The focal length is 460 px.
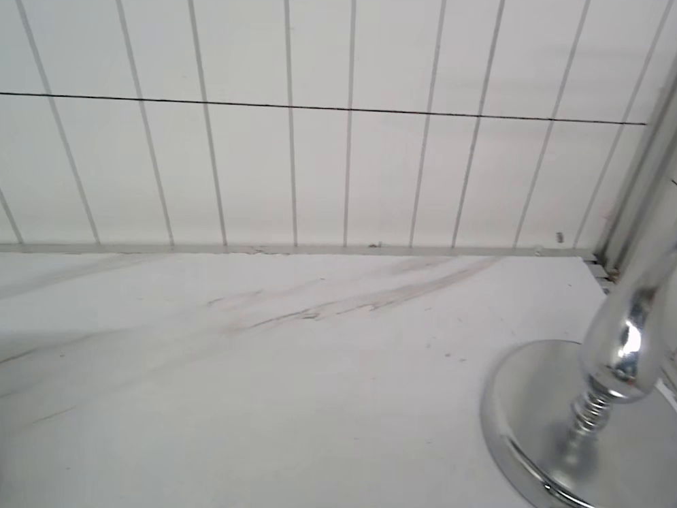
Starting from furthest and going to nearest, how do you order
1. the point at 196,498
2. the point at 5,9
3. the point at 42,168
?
the point at 42,168
the point at 5,9
the point at 196,498

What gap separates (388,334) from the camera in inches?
16.23

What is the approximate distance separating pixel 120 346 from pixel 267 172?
204 mm

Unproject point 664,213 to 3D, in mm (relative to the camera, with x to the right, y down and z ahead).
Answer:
(357, -41, 466)

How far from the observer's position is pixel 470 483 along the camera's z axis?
0.300 meters

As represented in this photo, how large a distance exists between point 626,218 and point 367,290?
312 millimetres

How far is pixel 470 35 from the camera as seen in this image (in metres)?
0.414

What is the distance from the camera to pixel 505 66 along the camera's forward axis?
428 mm

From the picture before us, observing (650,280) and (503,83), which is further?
(503,83)

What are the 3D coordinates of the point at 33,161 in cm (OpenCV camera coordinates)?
(-28.7, -8.0, 47.7)

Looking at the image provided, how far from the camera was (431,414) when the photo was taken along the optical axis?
344 mm

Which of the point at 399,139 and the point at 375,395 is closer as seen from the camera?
the point at 375,395

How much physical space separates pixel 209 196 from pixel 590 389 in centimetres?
39.3

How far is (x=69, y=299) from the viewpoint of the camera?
44.5 centimetres

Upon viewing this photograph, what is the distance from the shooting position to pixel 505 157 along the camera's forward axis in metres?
0.477

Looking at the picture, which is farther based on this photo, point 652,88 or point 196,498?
point 652,88

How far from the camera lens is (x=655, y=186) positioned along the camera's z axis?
468 millimetres

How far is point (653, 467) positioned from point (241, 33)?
0.451 meters

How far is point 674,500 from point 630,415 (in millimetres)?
60

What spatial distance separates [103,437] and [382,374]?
0.206 meters

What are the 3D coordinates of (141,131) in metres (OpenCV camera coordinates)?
(-0.183, -0.106, 0.465)

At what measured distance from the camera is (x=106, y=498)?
11.71 inches

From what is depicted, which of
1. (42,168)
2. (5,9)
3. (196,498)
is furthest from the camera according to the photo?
(42,168)
